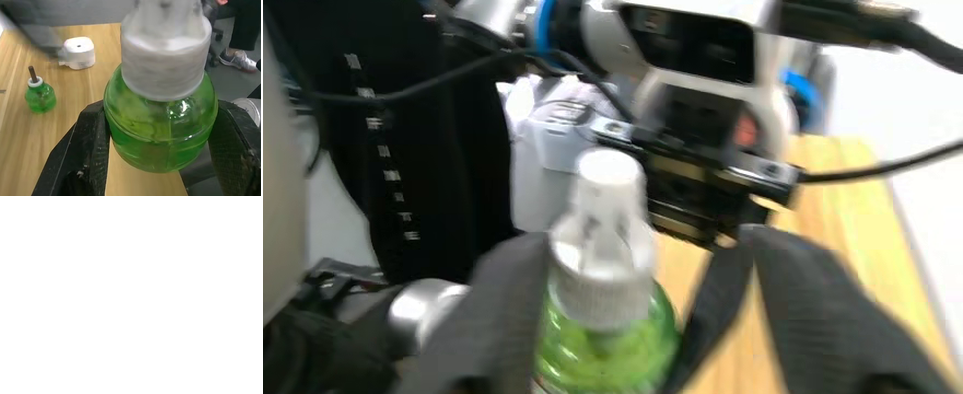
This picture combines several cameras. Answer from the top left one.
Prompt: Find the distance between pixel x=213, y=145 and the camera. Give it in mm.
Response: Pixel x=213, y=145 appears at a camera distance of 81 millimetres.

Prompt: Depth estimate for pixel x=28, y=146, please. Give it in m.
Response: From the lens, pixel x=28, y=146 is about 0.308 metres away.

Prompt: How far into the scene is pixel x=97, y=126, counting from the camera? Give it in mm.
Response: Pixel x=97, y=126 has a depth from the camera of 71 millimetres.

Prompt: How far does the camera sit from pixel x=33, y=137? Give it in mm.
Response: Pixel x=33, y=137 lies at roughly 318 millimetres from the camera.

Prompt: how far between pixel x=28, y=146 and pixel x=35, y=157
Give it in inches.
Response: The actual distance between pixel x=28, y=146 and pixel x=35, y=157 is close to 0.8 inches.

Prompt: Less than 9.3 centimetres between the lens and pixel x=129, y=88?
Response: yes

